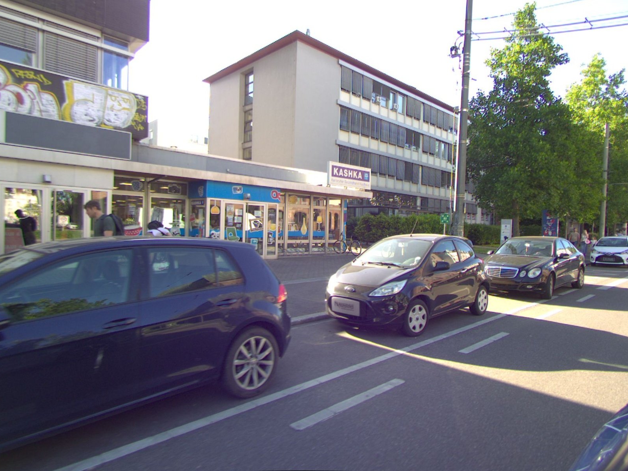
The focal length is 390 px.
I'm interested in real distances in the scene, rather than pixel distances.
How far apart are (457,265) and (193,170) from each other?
9.05 metres

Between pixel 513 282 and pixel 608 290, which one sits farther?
pixel 608 290

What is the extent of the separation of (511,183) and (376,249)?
62.1 feet

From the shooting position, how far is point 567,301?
883cm

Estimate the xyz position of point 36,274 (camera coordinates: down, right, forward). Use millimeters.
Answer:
(250, -1826, 2520)

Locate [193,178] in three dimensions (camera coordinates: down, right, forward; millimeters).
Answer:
(-1922, -4202, 13474)

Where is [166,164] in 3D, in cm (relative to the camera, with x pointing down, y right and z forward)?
(-213, -459, 1197)

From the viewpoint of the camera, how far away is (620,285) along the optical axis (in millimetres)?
11607

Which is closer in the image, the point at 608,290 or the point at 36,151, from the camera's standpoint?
the point at 36,151

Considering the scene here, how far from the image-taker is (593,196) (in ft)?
105

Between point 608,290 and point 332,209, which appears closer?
point 608,290

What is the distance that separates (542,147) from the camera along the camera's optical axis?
21.8 m

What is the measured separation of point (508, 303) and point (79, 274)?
26.3ft

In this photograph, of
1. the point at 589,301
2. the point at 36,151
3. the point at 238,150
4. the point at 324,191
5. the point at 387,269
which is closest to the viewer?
the point at 387,269

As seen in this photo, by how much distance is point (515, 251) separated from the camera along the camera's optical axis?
11765 mm

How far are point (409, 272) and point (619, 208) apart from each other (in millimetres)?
47600

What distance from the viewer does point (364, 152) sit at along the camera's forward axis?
35886mm

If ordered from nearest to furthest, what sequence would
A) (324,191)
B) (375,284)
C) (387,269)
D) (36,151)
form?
(375,284) → (387,269) → (36,151) → (324,191)

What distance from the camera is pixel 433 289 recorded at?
6.10 meters

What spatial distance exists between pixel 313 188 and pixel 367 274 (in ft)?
35.1

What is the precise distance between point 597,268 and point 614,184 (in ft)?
98.1

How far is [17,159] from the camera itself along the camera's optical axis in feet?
31.3

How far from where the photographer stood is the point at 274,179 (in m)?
14.9
